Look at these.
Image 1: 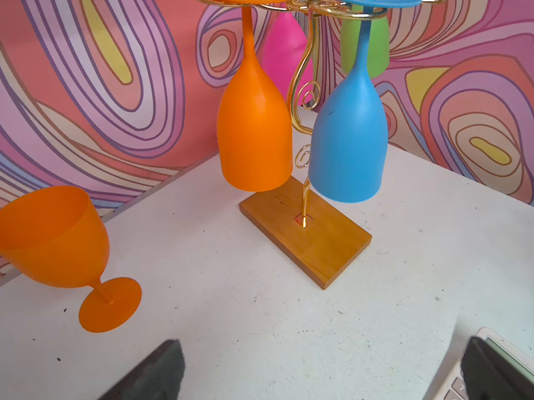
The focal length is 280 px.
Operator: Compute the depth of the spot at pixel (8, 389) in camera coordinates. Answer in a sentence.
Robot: Relative to the camera, the spot at pixel (8, 389) sits at a depth of 0.381 meters.
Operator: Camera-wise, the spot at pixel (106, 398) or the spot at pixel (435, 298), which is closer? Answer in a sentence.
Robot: Comparing the spot at pixel (106, 398) with the spot at pixel (435, 298), the nearer to the camera is the spot at pixel (106, 398).
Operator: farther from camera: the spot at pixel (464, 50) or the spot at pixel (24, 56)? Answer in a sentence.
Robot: Between the spot at pixel (24, 56) and the spot at pixel (464, 50), the one that lies farther from the camera is the spot at pixel (464, 50).
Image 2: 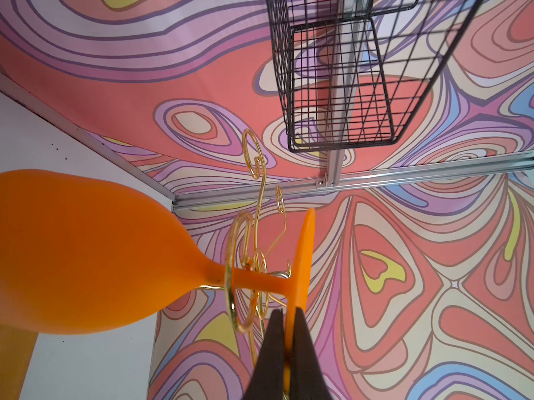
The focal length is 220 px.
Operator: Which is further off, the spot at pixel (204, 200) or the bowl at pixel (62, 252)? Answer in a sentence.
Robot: Of the spot at pixel (204, 200) and the bowl at pixel (62, 252), the one with the larger depth is the spot at pixel (204, 200).
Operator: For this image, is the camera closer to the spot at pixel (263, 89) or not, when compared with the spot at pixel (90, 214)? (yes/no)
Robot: no
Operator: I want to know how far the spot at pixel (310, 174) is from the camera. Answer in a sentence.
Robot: The spot at pixel (310, 174) is at a depth of 0.611 meters.
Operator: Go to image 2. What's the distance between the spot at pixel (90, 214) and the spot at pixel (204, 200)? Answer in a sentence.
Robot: distance from the spot at pixel (90, 214) to the spot at pixel (204, 200) is roughly 0.571 meters
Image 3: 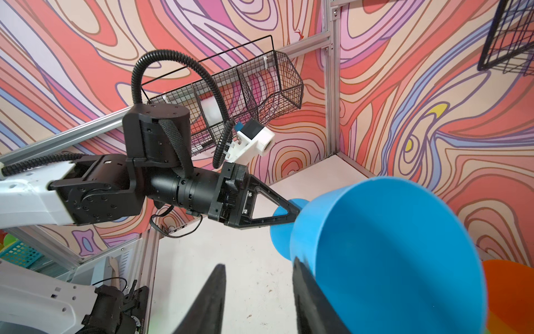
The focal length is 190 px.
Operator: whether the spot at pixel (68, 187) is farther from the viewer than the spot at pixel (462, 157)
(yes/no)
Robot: no
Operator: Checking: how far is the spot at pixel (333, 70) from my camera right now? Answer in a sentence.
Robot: The distance between the camera and the spot at pixel (333, 70) comes out to 0.601 meters.
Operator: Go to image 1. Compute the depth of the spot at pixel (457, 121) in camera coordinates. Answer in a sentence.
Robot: Seen from the camera, the spot at pixel (457, 121) lies at a depth of 0.571 meters.
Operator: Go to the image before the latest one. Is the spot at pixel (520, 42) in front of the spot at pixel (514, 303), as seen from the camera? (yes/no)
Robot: yes
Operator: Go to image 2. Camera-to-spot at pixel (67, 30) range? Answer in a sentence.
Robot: Relative to the camera, the spot at pixel (67, 30) sits at a depth of 0.284 meters.
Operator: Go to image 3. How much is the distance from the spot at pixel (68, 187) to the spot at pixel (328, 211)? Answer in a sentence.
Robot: From the spot at pixel (68, 187) to the spot at pixel (328, 211) it is 0.257 meters.
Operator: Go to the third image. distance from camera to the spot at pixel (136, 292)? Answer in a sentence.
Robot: The estimated depth of the spot at pixel (136, 292) from the camera is 0.500 meters.
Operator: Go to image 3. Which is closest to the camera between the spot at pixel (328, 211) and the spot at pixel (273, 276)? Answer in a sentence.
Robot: Out of the spot at pixel (328, 211) and the spot at pixel (273, 276), closest to the camera is the spot at pixel (328, 211).
